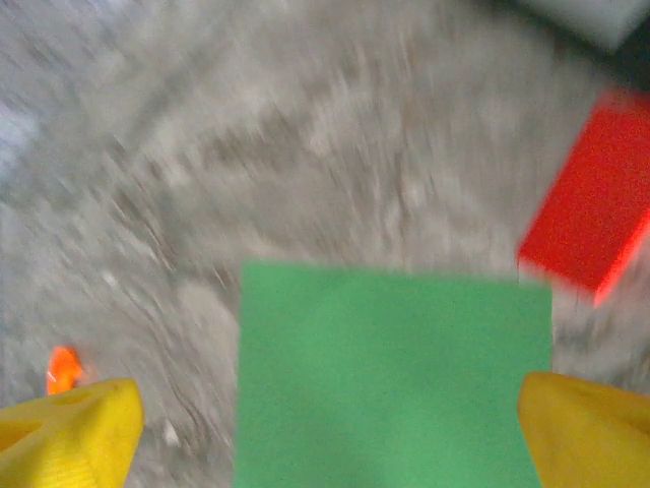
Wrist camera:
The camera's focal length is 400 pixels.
### How much distance separates the camera from the red block at [594, 229]?
1. 128 millimeters
2. 197 millimeters
1.

### How much distance separates the camera from the spot at pixel [546, 363]?
1. 94 millimeters
2. 161 millimeters
3. 55 millimeters
4. 32 millimeters
2.

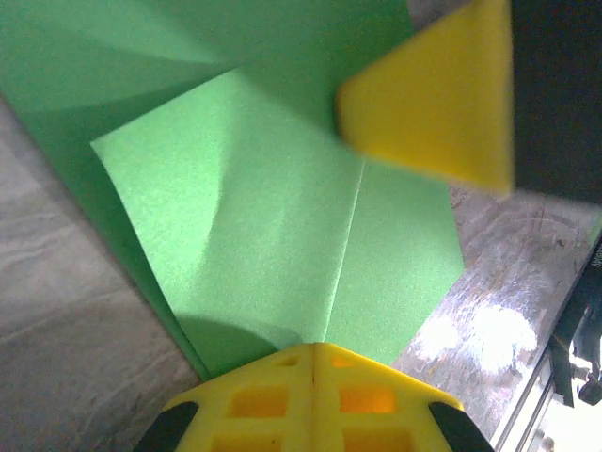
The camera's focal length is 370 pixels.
### How much distance separates the camera from the spot at pixel [374, 215]?
1. 55 millimeters
2. 15 millimeters
3. 29 millimeters
4. 104 millimeters
4.

### How much distance separates the camera from the paper at [273, 226]?
1. 81 millimeters
2. 158 millimeters
1.

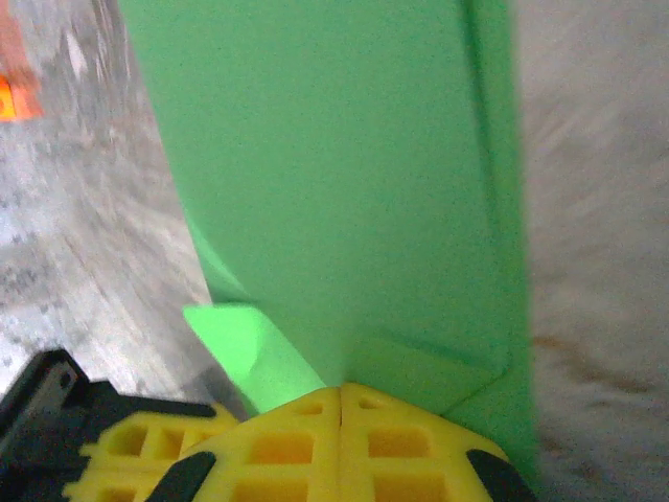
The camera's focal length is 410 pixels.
### How much distance separates the camera from the spot at pixel [442, 305]?
1. 66 millimeters
2. 45 millimeters
1.

### How much distance separates the camera from the paper at [335, 178]?
1. 75 millimeters
2. 796 millimeters
3. 165 millimeters
4. 362 millimeters
1.

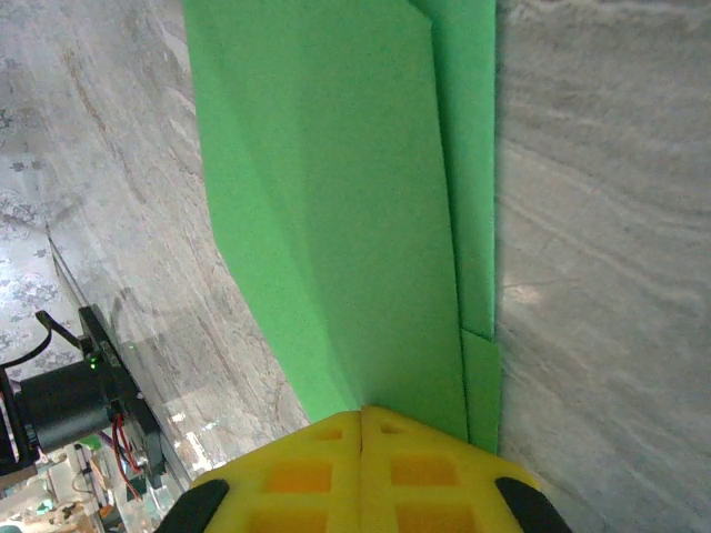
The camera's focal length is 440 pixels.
### How much distance separates the camera from the spot at pixel [284, 170]?
1. 93 millimeters
2. 181 millimeters
1.

### How much distance separates the camera from the layered paper at [333, 200]?
1. 82 millimeters
2. 28 millimeters
3. 17 millimeters
4. 48 millimeters
1.

